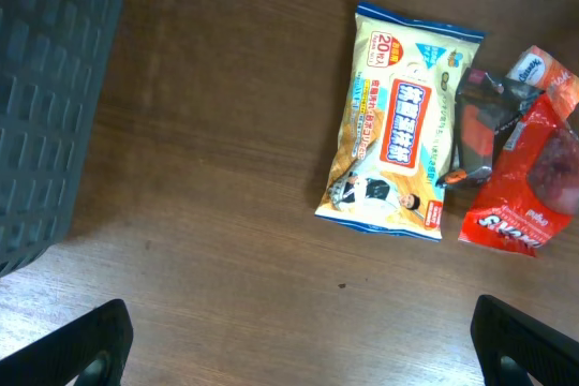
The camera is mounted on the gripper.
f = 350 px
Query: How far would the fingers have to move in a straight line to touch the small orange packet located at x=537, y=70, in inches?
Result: Around 15.4 inches.
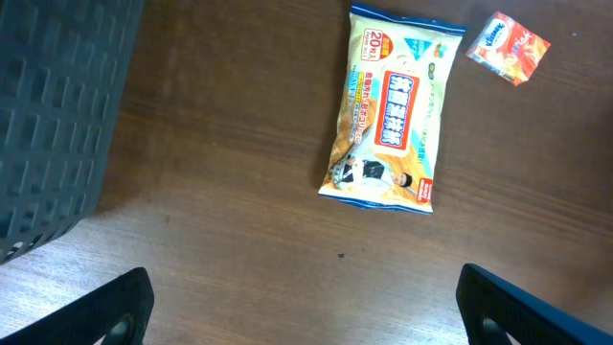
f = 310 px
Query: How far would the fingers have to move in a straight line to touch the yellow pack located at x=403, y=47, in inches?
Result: Around 13.0 inches.
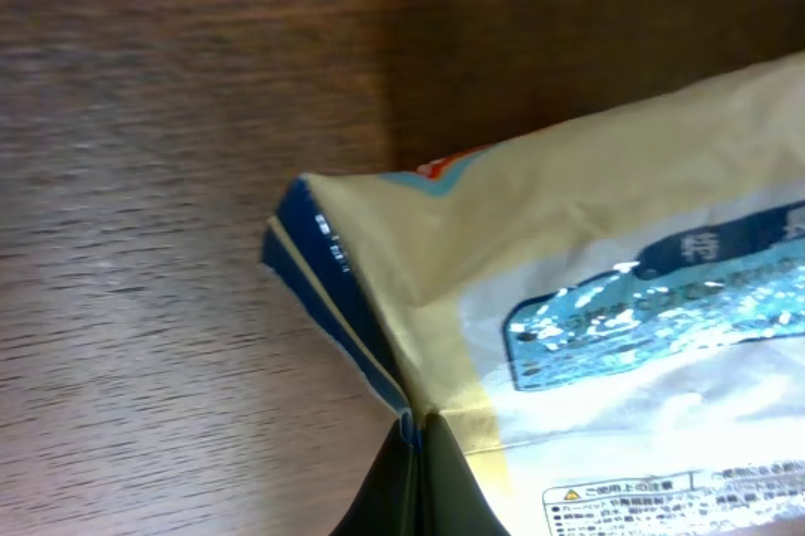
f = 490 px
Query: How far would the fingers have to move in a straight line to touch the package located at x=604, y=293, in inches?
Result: Around 1.8 inches.
